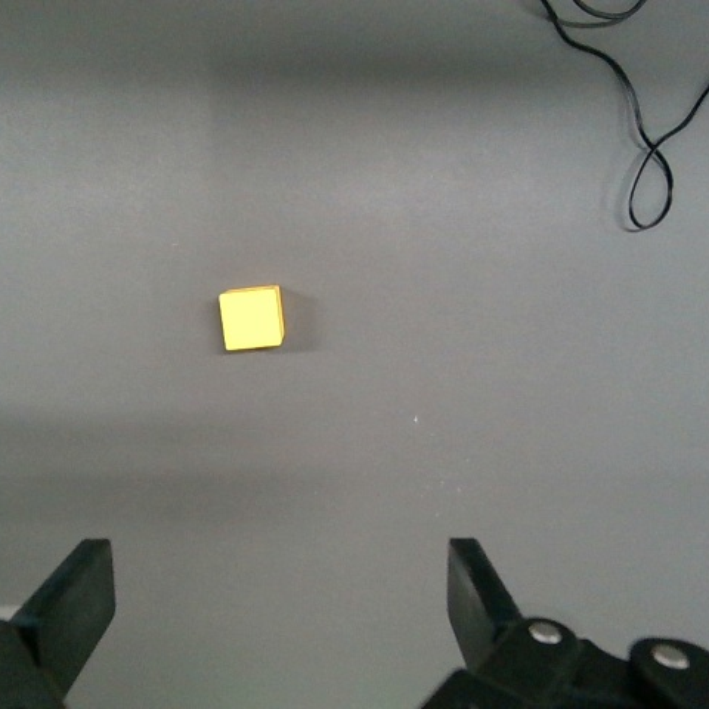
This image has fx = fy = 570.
**Question:** the block at [251, 310] how wide
Measure in mm. Leave out the unit.
**Answer:** 52

**Question:** Estimate the distance between the camera and the block at [251, 310]. Measure in mm. Leave out the unit.
**Answer:** 498

